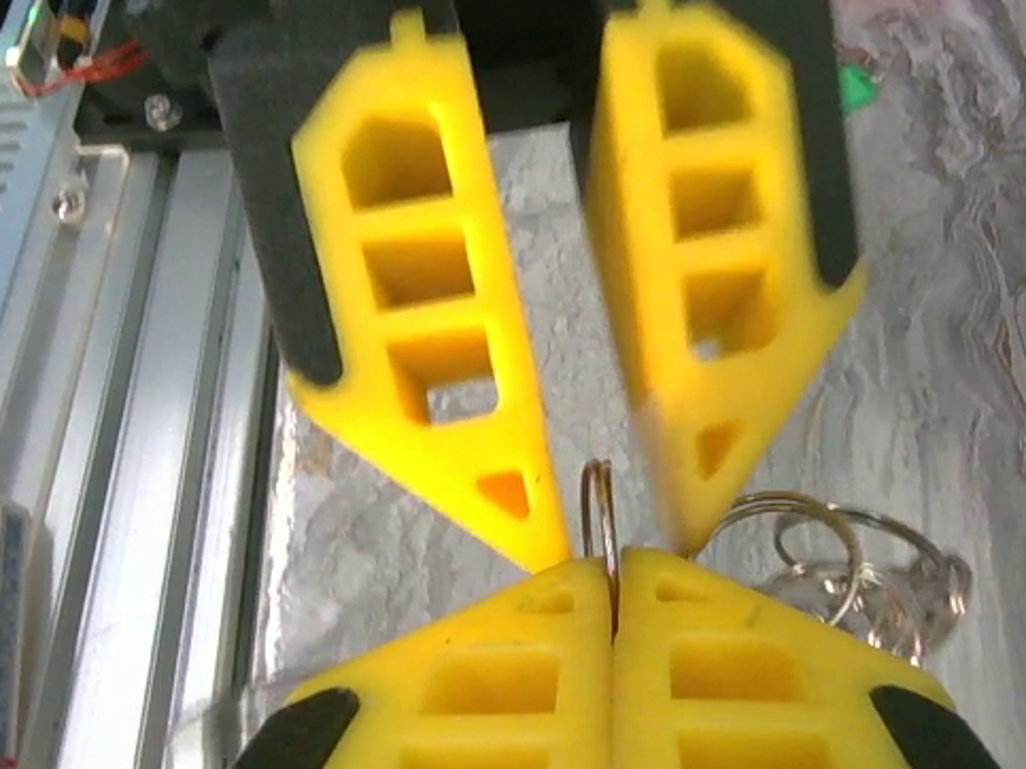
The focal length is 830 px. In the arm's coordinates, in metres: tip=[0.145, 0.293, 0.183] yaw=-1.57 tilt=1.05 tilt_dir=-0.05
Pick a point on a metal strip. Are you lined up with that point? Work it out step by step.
Metal strip: pixel (137, 600)
Where the gripper would land if lowered straight down: (563, 751)
Gap right in the picture: about -0.127 m
Gap up in the picture: about 0.040 m
Picture right, in the arm's axes = (cos(yaw), sin(yaw)) = (cos(-1.57), sin(-1.57)) = (0.001, -1.000)
Picture up, in the arm's axes = (-sin(yaw), cos(yaw)) = (1.000, 0.001)
Move = gap right * picture right + gap up * picture up = -0.127 * (0.001, -1.000) + 0.040 * (1.000, 0.001) = (0.040, 0.127) m
New position = tip + move = (0.145, 0.293) + (0.040, 0.127) = (0.185, 0.420) m
Length of the move = sqrt(0.040^2 + 0.127^2) = 0.133 m
Lined up (within 0.02 m)? 0.133 >= 0.02, so no
